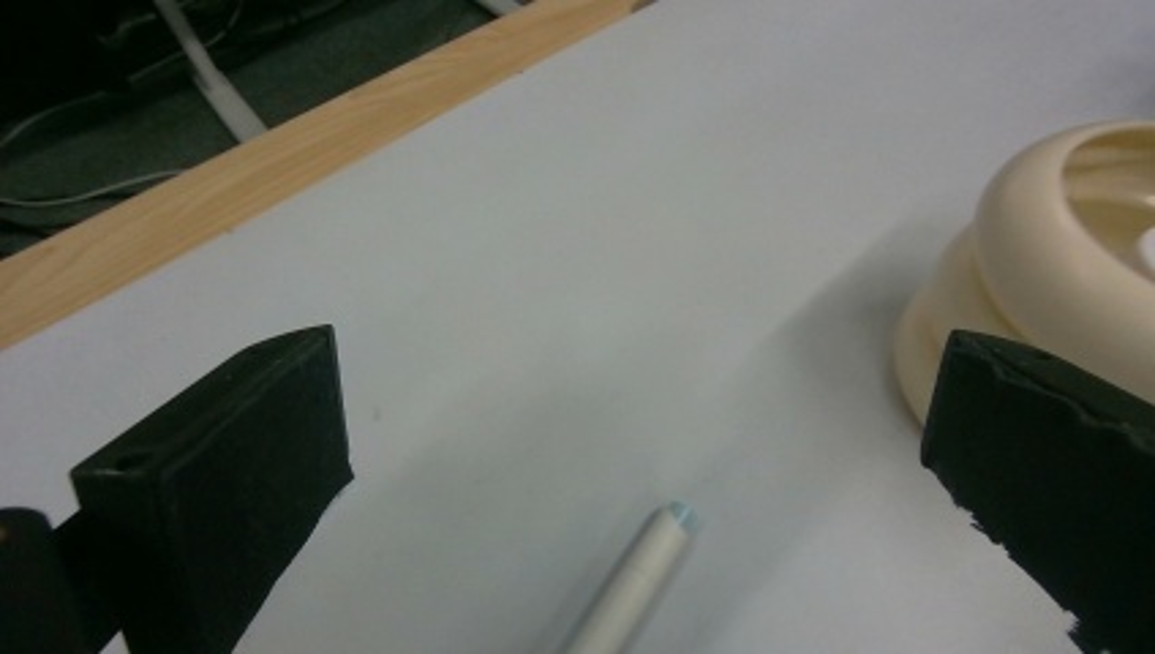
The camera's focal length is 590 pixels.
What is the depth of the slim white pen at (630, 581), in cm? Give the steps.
Actual size ≈ 1.4 cm
Edges: (617, 573), (653, 596)
Size in the image = √((653 − 617)² + (596 − 573)²) = 43 px
Depth = focal length × actual size ÷ size in the image = 590 × 1.4 ÷ 43 = 19.2 cm
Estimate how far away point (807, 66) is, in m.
0.375
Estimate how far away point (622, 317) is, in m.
0.269
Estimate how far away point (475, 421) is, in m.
0.243
